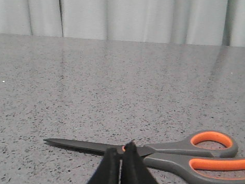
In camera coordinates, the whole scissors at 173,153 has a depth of 238mm.
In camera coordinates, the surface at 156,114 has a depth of 315mm.
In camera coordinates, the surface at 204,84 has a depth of 412mm.
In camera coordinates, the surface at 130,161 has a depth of 98mm.
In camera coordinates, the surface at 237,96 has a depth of 378mm.
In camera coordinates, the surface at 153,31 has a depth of 609mm.
